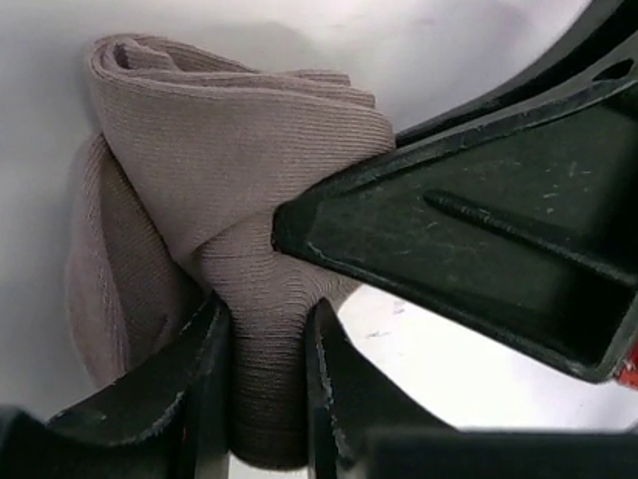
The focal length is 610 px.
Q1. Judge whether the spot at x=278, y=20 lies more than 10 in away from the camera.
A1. No.

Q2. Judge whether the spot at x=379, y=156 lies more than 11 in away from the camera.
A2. No.

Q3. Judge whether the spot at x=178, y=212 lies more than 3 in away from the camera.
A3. Yes.

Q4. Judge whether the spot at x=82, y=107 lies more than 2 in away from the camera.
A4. Yes.

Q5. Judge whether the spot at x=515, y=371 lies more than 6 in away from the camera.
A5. Yes.

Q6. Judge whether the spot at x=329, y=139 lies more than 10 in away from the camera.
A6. No.

